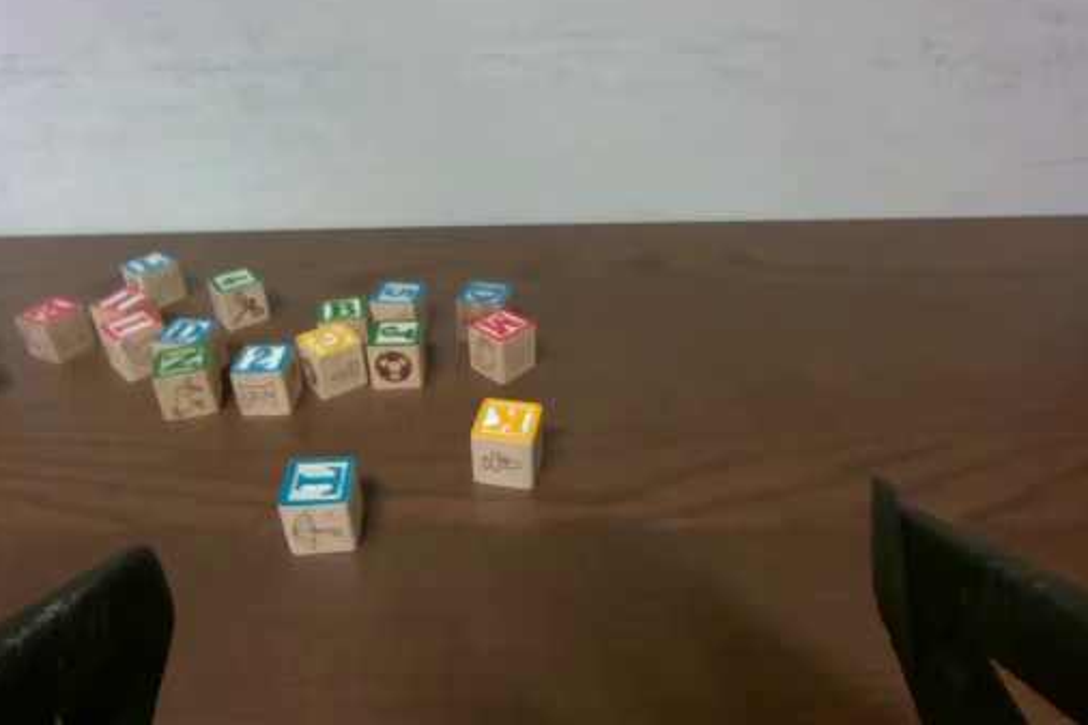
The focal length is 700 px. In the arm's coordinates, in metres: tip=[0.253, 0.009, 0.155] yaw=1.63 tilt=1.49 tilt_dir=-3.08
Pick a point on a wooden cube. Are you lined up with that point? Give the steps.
Wooden cube: pixel (321, 489)
Going straight down, the gripper lands: below the picture
Gap right in the picture ≈ -0.079 m
Gap up in the picture ≈ 0.164 m
Picture right, in the arm's axes = (cos(yaw), sin(yaw)) = (cos(1.63), sin(1.63)) = (-0.059, 0.998)
Picture up, in the arm's axes = (-sin(yaw), cos(yaw)) = (-0.998, -0.059)
Move = gap right · picture right + gap up · picture up = -0.079 · (-0.059, 0.998) + 0.164 · (-0.998, -0.059) = (-0.159, -0.089) m
Goal = tip + move = (0.253, 0.009) + (-0.159, -0.089) = (0.094, -0.080) m
Length of the move = √((-0.159)² + (-0.089)²) = 0.182 m
Lined up (within 0.02 m)? 0.182 ≥ 0.02, so no
